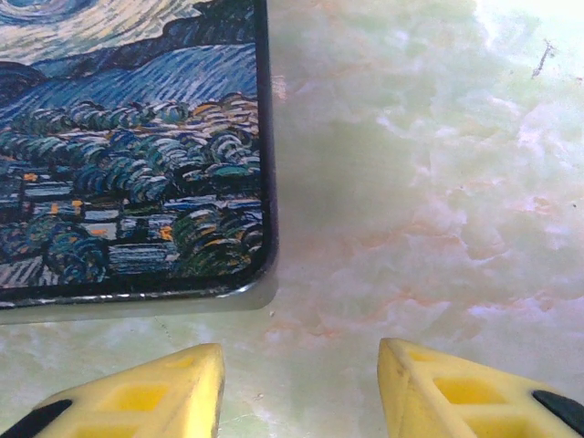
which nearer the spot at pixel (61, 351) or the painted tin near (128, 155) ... The painted tin near (128, 155)
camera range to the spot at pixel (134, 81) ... 0.10 m
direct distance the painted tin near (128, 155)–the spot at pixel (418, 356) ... 0.09 m
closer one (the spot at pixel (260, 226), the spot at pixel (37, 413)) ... The spot at pixel (37, 413)
